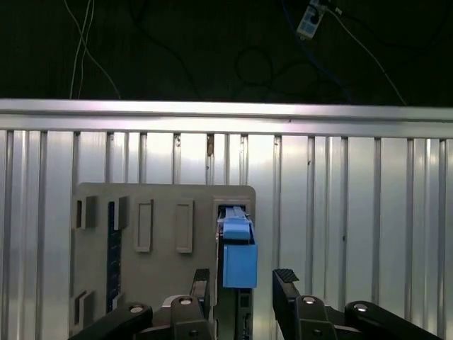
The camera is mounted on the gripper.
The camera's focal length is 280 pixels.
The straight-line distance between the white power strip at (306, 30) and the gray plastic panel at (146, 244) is 1.17 meters.
